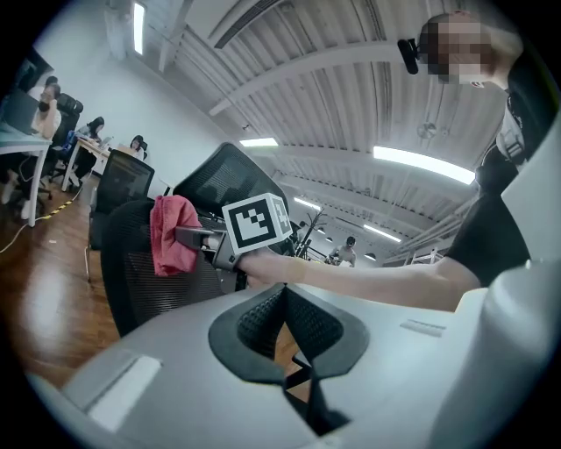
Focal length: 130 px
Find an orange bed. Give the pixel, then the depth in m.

I don't see the orange bed anywhere in the frame.

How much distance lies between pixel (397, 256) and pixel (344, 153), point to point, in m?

About 4.10 meters.

